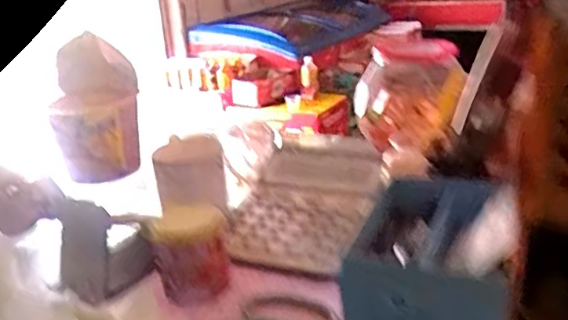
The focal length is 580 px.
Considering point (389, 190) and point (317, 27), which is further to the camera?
point (317, 27)

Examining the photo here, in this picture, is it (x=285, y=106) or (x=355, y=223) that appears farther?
(x=285, y=106)

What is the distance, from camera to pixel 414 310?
442mm

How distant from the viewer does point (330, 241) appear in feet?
1.85

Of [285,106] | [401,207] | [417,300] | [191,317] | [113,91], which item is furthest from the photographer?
[285,106]

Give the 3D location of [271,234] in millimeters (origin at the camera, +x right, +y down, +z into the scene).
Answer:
(-13, 76, 585)

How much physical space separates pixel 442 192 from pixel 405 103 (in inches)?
10.49

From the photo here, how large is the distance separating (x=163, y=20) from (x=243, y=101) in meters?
0.64

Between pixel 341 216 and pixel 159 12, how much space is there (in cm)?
228.6

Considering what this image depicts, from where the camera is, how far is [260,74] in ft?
8.06

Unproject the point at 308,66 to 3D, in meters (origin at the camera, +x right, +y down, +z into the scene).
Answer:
(0.100, -0.379, 2.340)

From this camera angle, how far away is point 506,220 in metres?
0.46

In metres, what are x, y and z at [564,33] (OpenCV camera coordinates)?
(0.167, -0.075, 0.345)

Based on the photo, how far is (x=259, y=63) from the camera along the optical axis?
245.5 centimetres

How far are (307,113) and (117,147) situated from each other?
1507mm

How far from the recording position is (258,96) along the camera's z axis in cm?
236.1

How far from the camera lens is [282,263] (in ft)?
1.78

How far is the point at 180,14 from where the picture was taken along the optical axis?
2629 mm

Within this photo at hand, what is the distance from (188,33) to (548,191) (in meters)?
2.43

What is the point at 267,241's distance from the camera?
22.61 inches

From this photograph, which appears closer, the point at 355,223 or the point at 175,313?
the point at 175,313

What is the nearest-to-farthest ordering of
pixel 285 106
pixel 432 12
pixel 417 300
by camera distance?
pixel 417 300 < pixel 285 106 < pixel 432 12

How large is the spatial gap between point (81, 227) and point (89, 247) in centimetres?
2.0
